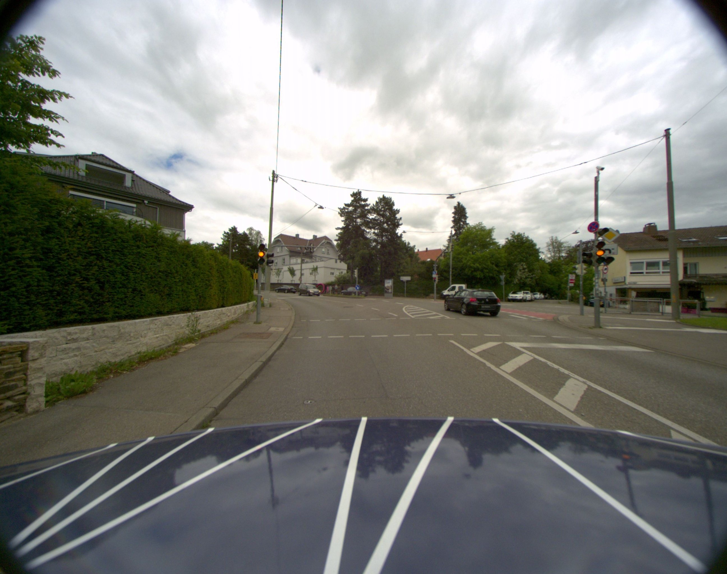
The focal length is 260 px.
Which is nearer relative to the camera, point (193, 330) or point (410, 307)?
point (193, 330)

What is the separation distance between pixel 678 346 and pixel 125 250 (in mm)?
14281

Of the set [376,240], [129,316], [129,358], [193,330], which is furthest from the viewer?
[376,240]

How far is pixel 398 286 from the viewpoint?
1554 inches

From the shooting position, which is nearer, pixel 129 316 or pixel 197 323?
pixel 129 316

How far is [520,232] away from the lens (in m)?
43.1

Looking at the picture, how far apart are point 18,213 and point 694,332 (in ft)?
58.7

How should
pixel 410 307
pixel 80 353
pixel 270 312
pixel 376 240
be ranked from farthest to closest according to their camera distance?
pixel 376 240 > pixel 410 307 > pixel 270 312 > pixel 80 353

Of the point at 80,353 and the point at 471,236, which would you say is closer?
the point at 80,353

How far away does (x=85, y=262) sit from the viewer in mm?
4657

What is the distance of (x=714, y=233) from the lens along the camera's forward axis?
29.8 m

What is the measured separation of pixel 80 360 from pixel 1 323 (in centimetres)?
105

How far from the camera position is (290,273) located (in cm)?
6265

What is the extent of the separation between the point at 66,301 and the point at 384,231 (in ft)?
122

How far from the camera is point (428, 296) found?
38.0m

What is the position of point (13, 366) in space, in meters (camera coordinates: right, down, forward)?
(-3.82, 0.83, 2.77)

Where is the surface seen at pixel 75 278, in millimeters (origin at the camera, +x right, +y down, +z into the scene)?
(-4957, -196, 4369)

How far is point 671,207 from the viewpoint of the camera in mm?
13574

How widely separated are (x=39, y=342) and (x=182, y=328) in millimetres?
3168

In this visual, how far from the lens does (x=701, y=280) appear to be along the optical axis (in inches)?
1092

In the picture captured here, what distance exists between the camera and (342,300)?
87.2 ft

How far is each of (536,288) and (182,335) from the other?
69.4 metres

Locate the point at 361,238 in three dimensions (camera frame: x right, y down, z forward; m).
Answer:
(-0.47, -8.36, 41.75)
